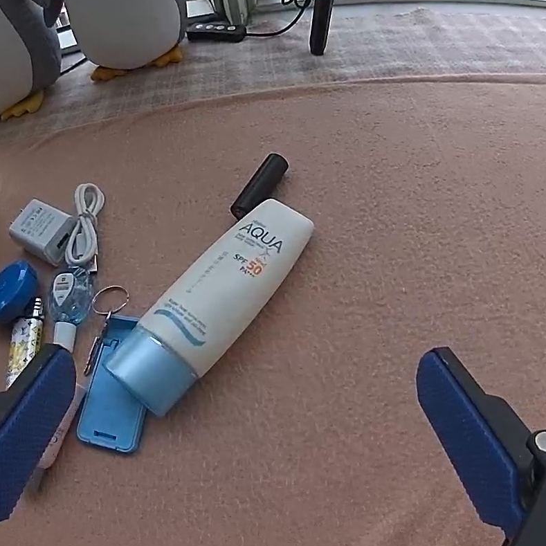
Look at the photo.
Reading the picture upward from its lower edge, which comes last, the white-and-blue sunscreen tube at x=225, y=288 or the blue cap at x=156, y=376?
the white-and-blue sunscreen tube
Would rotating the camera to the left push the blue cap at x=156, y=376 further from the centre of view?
no
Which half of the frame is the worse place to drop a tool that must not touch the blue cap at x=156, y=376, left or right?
left
